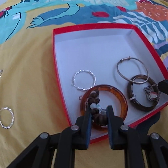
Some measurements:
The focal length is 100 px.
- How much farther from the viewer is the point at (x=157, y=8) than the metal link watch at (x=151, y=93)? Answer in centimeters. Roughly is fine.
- The point at (x=157, y=8) is farther by 14 cm.
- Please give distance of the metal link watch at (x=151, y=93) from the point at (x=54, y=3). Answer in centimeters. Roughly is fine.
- Close to 48 cm.
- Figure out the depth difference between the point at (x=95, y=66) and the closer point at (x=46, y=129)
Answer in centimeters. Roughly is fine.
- Something like 5 cm.
